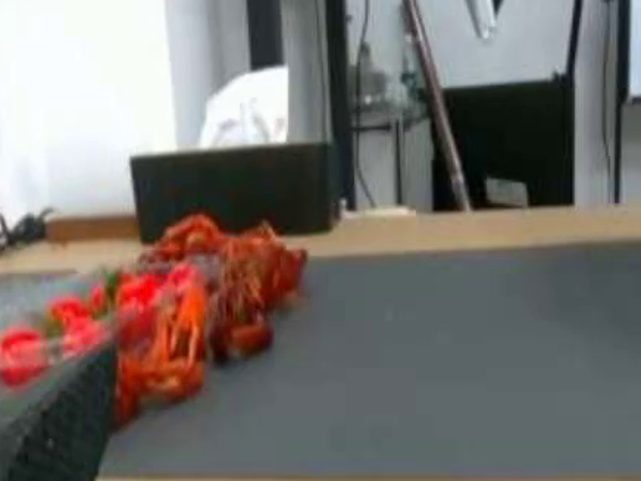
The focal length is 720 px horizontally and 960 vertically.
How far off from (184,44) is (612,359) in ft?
2.516

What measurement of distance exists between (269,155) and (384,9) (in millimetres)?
2160

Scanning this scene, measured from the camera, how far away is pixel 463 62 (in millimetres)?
2821

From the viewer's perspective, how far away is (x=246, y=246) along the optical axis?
0.589 metres

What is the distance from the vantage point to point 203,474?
298mm

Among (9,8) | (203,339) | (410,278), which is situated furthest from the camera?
(9,8)

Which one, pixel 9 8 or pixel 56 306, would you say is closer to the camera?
pixel 56 306

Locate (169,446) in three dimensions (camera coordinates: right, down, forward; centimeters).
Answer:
(-7.0, 7.2, 33.0)

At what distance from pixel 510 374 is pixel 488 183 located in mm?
2550

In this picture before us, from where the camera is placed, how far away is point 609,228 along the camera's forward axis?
2.256 ft

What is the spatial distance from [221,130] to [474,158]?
2.123m

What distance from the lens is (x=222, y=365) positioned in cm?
42.4

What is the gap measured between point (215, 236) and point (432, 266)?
19.3 cm

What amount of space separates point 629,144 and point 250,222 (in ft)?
7.601

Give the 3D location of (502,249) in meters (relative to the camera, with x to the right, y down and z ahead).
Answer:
(0.167, 0.007, 0.651)

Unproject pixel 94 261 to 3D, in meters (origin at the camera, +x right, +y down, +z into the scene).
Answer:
(-0.245, 0.018, 0.790)

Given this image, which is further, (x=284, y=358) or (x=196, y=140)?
(x=196, y=140)

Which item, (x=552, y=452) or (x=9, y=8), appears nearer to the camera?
(x=552, y=452)

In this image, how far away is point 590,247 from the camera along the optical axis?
61.4 centimetres

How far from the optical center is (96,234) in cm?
93.7

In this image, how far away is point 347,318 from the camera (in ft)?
1.602

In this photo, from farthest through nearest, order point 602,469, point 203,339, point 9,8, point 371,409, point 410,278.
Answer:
point 9,8 → point 410,278 → point 203,339 → point 371,409 → point 602,469

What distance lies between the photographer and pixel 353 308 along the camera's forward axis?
1.676 feet
